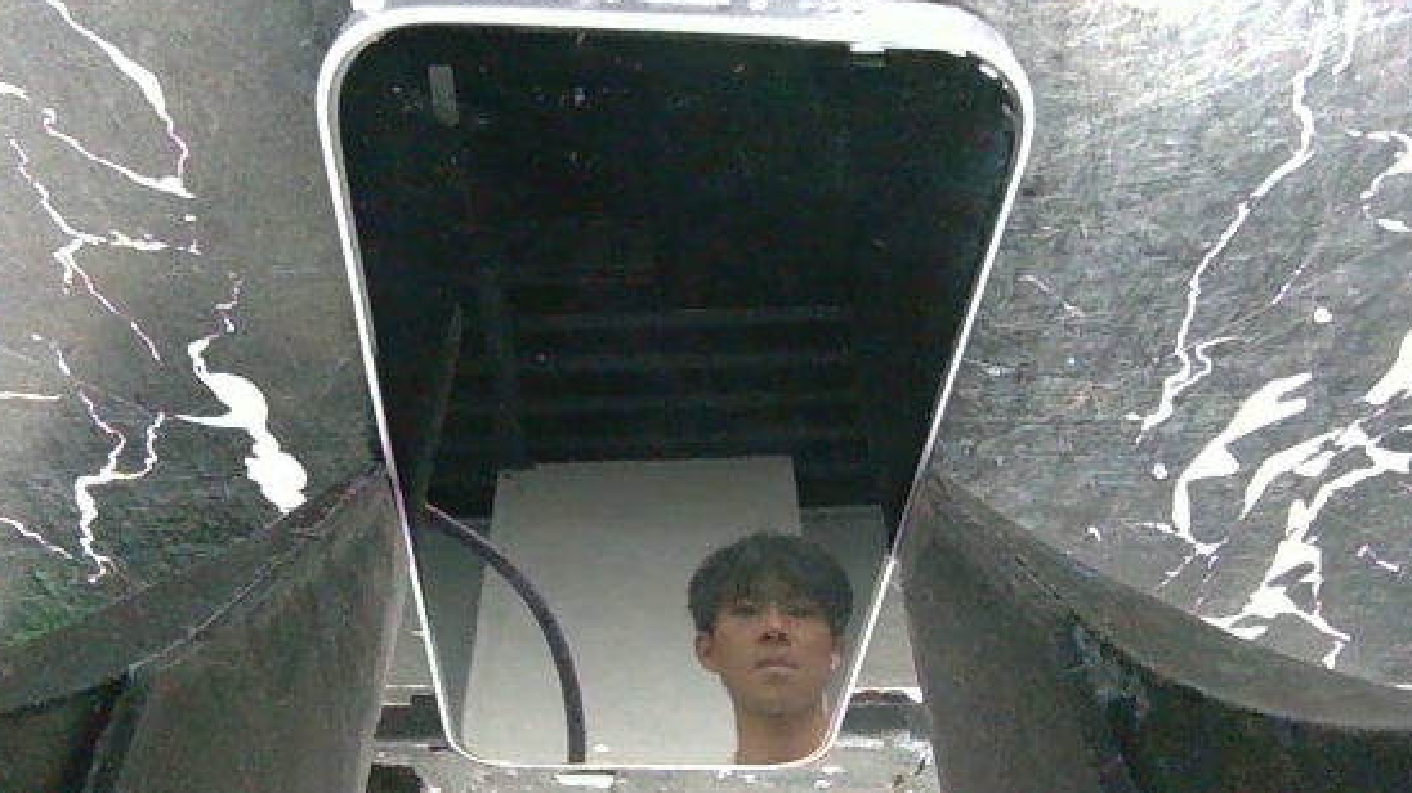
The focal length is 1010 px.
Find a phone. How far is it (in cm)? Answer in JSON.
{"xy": [671, 235], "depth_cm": 10.9}
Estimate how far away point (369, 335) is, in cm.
12.1
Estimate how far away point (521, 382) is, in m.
0.12
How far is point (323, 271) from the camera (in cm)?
12.2
